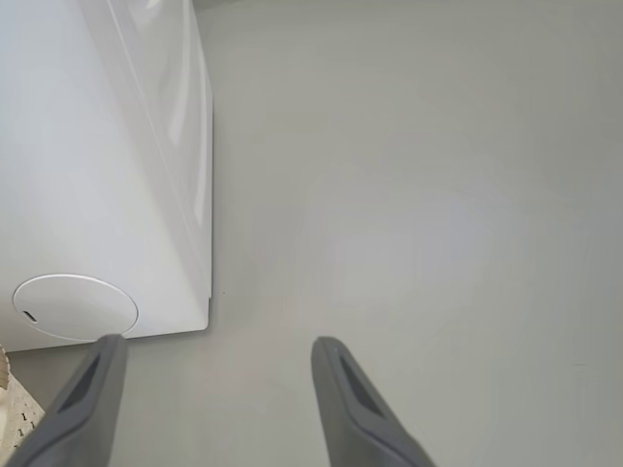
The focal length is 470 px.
Operator: Calculate the distance from the spot at pixel 474,45 to the spot at pixel 55,141. Use inches.
Robot: About 26.2 in.
Operator: How much more distant than the spot at pixel 326,316 is the spot at pixel 308,107, in inches?
Robot: About 9.6 in.
Operator: Tell me how far it is between the spot at pixel 302,397 and the spot at pixel 442,440. Use inches.
Robot: About 4.6 in.
Operator: The spot at pixel 442,440 is how far from the camera, in inches?
Robot: About 15.0 in.
Operator: how far away is the spot at pixel 326,316 from the spot at pixel 303,166
Use inches.
Robot: About 9.0 in.
Operator: How far does the spot at pixel 302,397 lie from the point of view of this shot, in inches?
Robot: About 16.1 in.
Operator: Is the spot at pixel 474,45 nearer to the point the photo was taken from than the spot at pixel 55,141?
Robot: No.
